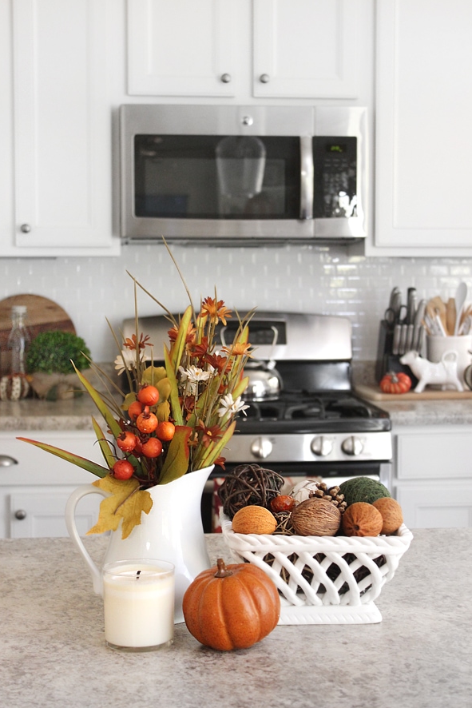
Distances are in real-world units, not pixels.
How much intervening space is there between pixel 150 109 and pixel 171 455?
199 cm

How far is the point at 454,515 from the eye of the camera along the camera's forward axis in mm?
2506

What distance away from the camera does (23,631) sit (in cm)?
92

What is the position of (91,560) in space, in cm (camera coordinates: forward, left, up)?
(94, 18, -25)

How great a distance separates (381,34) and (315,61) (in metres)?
0.25

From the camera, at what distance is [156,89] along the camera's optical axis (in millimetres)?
2686

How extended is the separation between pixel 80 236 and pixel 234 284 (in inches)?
26.8

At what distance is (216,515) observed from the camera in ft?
7.37

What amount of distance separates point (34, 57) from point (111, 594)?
2295 millimetres

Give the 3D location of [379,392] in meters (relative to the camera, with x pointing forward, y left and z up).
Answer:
(2.77, -0.52, -0.14)

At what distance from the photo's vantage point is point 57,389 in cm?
280

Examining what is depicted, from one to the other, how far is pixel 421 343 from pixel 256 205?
820mm

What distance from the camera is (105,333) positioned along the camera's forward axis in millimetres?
3074

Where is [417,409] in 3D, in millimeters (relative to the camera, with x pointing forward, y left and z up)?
(2494, -587, -180)

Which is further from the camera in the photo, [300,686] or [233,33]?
[233,33]

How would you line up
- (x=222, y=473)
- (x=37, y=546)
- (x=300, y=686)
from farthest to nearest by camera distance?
(x=222, y=473)
(x=37, y=546)
(x=300, y=686)

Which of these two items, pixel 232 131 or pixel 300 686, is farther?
pixel 232 131

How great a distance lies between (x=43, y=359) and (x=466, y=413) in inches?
59.4

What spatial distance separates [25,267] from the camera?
119 inches

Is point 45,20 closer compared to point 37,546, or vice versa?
point 37,546

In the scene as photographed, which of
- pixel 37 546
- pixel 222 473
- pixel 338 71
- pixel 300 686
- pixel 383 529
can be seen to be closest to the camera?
pixel 300 686

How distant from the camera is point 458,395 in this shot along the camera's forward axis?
2.76 meters

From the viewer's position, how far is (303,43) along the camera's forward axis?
8.89 feet
